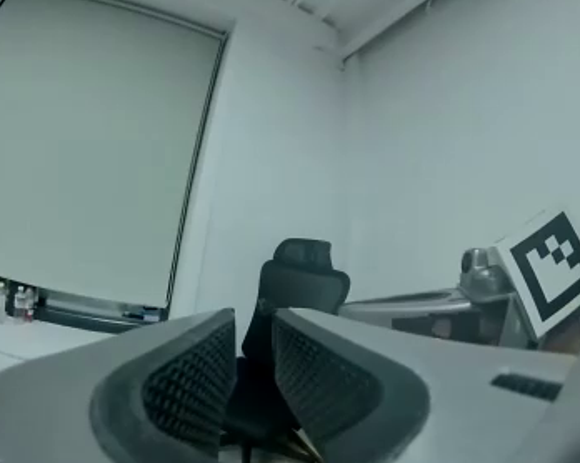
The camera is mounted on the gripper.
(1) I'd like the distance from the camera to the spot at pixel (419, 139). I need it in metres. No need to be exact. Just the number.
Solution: 1.4
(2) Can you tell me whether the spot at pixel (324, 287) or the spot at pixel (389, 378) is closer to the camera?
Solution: spot at pixel (389, 378)
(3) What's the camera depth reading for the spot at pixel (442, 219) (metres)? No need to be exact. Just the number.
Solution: 1.2
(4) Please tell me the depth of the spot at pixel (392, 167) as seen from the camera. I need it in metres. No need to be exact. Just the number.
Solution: 1.5
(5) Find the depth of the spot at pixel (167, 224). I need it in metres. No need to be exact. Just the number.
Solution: 1.3
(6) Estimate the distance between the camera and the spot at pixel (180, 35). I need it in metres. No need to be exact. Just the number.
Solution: 1.3
